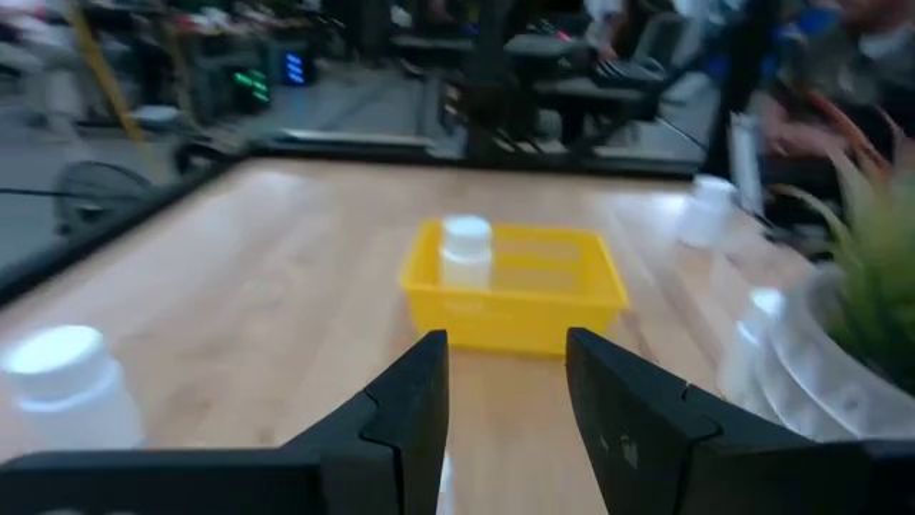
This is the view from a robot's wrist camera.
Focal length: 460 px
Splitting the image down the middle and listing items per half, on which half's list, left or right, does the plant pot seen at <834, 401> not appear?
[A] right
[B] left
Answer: B
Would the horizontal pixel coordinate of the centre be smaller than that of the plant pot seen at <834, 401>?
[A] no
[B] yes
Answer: B
